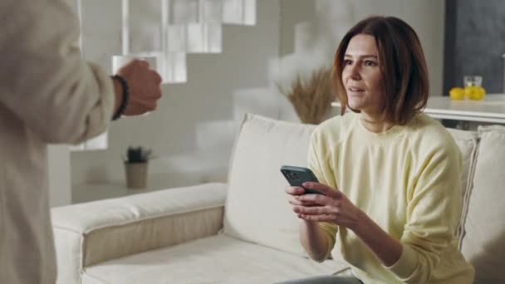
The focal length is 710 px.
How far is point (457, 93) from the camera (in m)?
3.889
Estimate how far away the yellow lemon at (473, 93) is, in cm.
387.9
